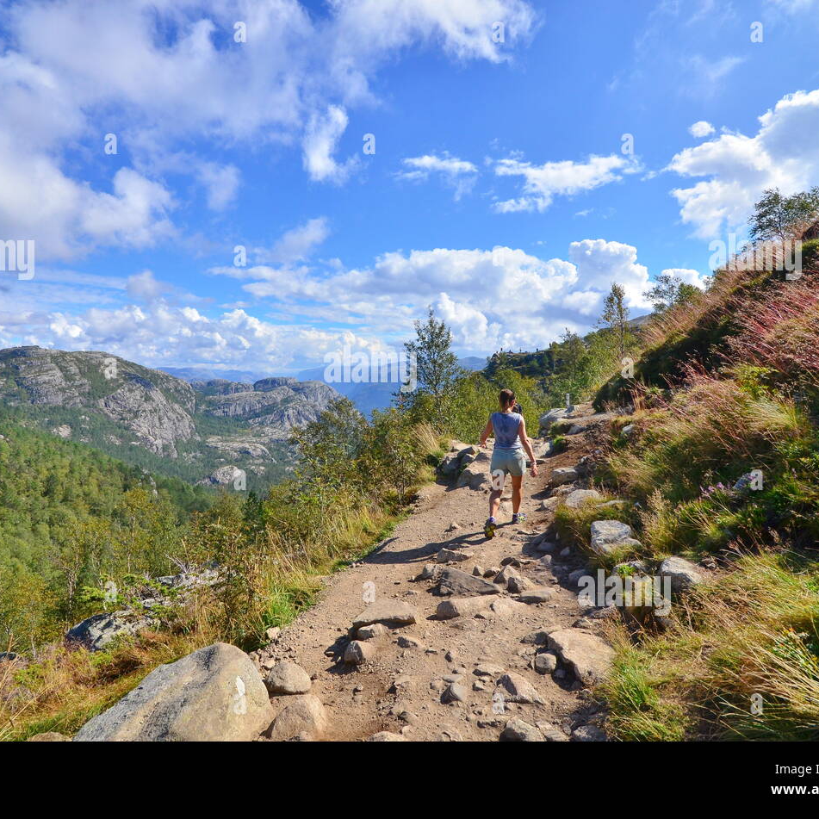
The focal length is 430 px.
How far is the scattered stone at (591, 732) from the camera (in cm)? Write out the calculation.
Edge pixels: (570, 736), (607, 735)
True size ≈ 29.8 cm
Apparent size = √((607 − 570)² + (736 − 735)²) = 37 px
Distance from the camera = focal length × true size ÷ apparent size = 430 × 29.8 ÷ 37 = 346.3 cm
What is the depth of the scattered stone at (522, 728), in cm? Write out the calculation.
Edge pixels: (499, 735), (545, 737)
True size ≈ 38.4 cm
Apparent size = √((545 − 499)² + (737 − 735)²) = 46 px
Distance from the camera = focal length × true size ÷ apparent size = 430 × 38.4 ÷ 46 = 359.0 cm
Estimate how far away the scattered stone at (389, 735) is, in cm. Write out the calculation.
Edge pixels: (365, 740), (407, 740)
True size ≈ 36.6 cm
Apparent size = 407 − 365 = 42 px
Distance from the camera = focal length × true size ÷ apparent size = 430 × 36.6 ÷ 42 = 374.7 cm
